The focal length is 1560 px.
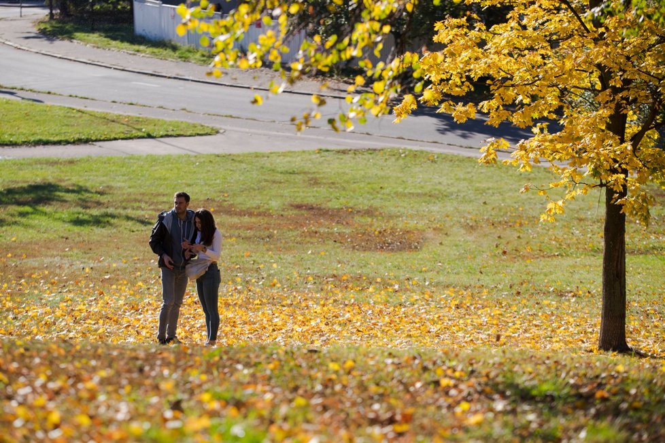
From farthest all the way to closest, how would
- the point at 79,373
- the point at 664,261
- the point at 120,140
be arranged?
the point at 120,140, the point at 664,261, the point at 79,373

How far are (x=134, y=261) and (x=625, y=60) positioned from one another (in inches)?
561

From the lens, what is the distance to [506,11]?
199 feet

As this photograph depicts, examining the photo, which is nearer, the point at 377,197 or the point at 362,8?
the point at 362,8

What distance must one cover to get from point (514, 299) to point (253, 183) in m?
16.5

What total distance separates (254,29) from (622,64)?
60.6 m

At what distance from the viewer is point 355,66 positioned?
73.7 meters

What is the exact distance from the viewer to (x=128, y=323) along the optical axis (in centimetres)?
2222

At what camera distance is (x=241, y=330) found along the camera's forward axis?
70.7 ft

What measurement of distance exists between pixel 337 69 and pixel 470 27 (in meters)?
10.3

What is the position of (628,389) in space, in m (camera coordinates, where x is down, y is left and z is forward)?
(1.41, -2.48, 13.02)

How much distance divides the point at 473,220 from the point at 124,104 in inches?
930

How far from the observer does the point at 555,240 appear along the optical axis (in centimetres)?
3522

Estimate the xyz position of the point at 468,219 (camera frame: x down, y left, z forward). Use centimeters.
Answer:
(-4, -328, 3769)

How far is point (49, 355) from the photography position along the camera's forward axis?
1287 centimetres

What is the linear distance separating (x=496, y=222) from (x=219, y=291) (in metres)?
12.4

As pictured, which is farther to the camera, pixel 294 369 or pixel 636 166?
pixel 636 166

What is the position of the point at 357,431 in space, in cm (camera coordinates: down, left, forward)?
(135, -16, 1002)

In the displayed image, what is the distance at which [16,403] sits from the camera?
10.3 meters

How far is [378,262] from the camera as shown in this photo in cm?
3123

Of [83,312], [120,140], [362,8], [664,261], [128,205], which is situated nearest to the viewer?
[362,8]

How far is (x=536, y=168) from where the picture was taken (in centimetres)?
4672

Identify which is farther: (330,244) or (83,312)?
(330,244)
